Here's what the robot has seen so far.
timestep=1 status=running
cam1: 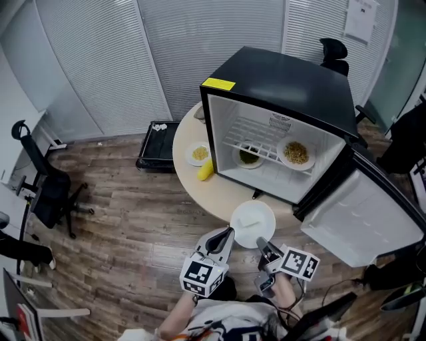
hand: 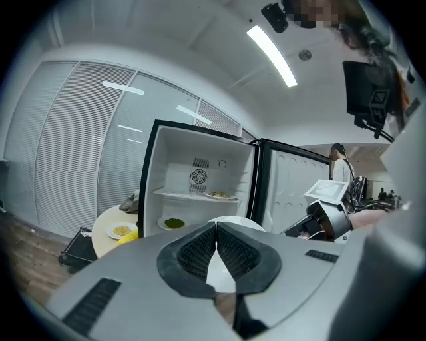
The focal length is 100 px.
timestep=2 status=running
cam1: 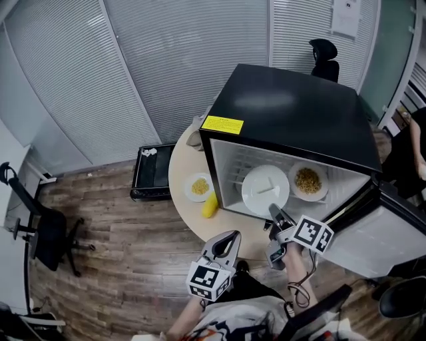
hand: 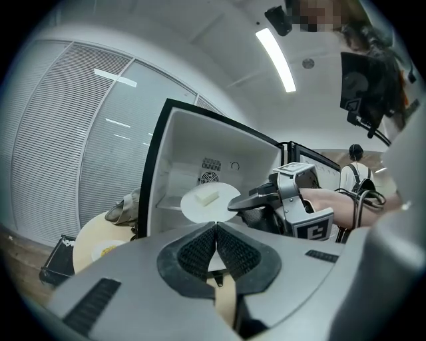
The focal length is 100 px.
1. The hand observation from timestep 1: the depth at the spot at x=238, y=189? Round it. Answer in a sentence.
The distance between the camera and the spot at x=238, y=189 comes out to 0.4 m.
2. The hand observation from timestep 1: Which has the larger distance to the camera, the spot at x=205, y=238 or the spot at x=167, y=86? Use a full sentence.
Between the spot at x=205, y=238 and the spot at x=167, y=86, the object deeper in the scene is the spot at x=167, y=86.
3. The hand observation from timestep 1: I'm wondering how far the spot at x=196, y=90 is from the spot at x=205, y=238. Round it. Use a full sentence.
The direct distance between the spot at x=205, y=238 and the spot at x=196, y=90 works out to 2.2 m.
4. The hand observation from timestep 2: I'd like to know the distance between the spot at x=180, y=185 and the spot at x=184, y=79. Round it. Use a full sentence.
Between the spot at x=180, y=185 and the spot at x=184, y=79, the distance is 1.8 m.
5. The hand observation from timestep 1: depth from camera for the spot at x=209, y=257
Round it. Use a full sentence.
Measured from the camera, the spot at x=209, y=257 is 0.1 m away.
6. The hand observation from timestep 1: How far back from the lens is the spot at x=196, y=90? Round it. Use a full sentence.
The camera sees the spot at x=196, y=90 at a depth of 1.5 m.
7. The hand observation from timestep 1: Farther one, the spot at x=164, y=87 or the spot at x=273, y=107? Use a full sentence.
Between the spot at x=164, y=87 and the spot at x=273, y=107, the object deeper in the scene is the spot at x=273, y=107.
